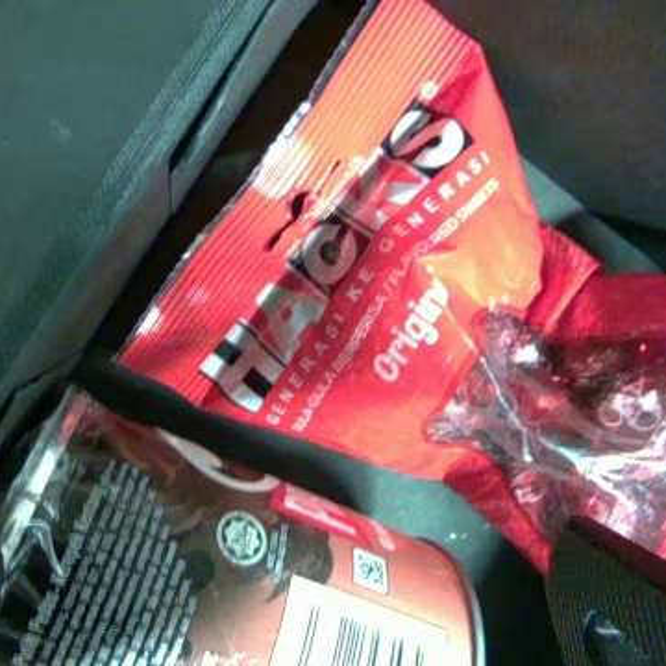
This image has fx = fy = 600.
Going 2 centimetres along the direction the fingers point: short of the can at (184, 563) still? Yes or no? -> no
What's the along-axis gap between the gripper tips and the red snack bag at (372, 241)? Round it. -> Along where the gripper points, the separation between its tips and the red snack bag at (372, 241) is 0.06 metres.
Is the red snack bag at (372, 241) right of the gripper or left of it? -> Relative to the gripper, the red snack bag at (372, 241) is on the right.
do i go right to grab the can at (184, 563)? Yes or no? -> no
